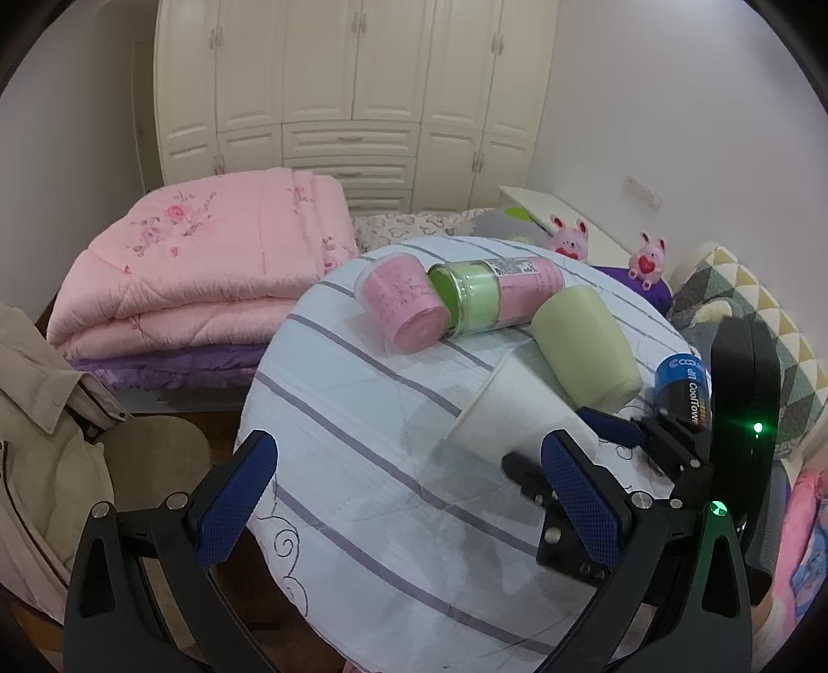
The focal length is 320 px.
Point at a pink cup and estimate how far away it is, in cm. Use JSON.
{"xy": [395, 290], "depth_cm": 25.3}
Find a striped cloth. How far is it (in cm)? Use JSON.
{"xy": [398, 540], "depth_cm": 16.1}
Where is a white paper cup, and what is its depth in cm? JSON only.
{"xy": [521, 403], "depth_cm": 16.0}
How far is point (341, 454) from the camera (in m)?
0.200
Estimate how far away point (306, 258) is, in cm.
73.5
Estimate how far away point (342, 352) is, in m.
0.265
